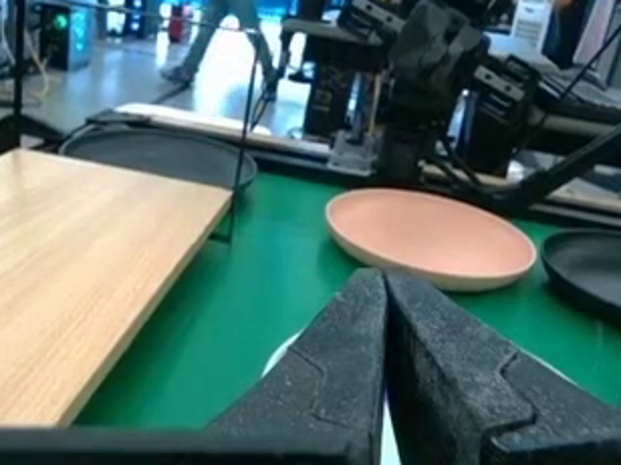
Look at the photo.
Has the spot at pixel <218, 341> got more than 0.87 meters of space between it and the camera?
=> no
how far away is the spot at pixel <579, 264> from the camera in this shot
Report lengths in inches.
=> About 24.5 inches.
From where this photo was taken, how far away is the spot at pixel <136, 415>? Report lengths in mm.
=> Its depth is about 349 millimeters.
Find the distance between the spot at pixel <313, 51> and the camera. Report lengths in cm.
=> The depth is 107.6 centimeters.
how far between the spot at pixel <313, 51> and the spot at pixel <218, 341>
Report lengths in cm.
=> roughly 75.5 centimeters
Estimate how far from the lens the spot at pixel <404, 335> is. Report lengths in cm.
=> 8.6 centimeters, roughly.
